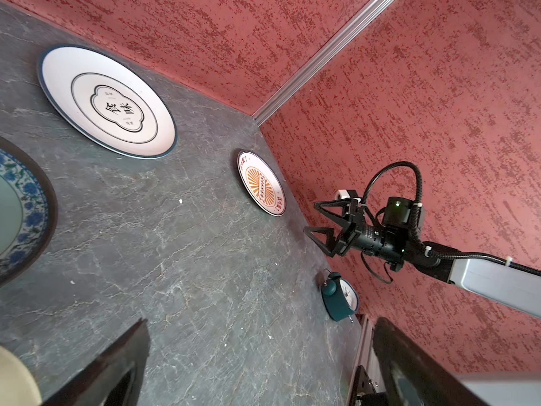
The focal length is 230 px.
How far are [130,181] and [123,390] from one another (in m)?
0.28

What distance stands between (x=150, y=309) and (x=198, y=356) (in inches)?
3.00

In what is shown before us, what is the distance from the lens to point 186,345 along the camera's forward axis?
259 millimetres

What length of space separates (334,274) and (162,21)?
0.64m

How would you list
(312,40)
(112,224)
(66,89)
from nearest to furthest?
(112,224), (66,89), (312,40)

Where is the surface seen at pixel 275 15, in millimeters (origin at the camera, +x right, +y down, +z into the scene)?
(9, -409, 529)

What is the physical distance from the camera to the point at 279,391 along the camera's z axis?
0.33 m

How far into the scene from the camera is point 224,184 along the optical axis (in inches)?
18.51

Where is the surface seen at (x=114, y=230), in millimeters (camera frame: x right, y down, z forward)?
(-179, 29, 254)

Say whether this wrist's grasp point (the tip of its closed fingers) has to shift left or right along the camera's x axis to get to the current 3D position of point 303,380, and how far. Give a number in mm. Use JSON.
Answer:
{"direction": "right", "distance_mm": 58}

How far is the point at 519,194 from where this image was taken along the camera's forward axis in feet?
1.85

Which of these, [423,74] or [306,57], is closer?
[423,74]

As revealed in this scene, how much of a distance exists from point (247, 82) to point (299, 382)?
693 mm

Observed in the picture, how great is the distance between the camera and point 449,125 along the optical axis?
2.024ft

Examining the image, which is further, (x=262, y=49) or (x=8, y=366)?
(x=262, y=49)

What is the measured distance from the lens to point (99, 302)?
213 millimetres

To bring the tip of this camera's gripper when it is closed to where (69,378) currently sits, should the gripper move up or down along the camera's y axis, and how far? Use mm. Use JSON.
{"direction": "down", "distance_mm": 80}

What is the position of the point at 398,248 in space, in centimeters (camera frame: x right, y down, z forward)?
(25.2, 8.3, 46.2)

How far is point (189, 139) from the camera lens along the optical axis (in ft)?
1.47

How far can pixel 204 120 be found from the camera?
20.65 inches

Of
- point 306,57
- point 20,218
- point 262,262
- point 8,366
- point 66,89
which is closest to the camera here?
point 8,366

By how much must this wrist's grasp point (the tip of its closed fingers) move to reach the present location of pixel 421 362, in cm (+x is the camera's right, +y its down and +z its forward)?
(5.0, -0.5, -2.3)

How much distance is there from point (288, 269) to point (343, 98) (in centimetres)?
53.6

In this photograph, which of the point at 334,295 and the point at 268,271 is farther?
the point at 334,295

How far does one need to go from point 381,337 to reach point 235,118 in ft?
2.18

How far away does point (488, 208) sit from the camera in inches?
23.35

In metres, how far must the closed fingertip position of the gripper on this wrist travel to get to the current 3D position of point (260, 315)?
0.31
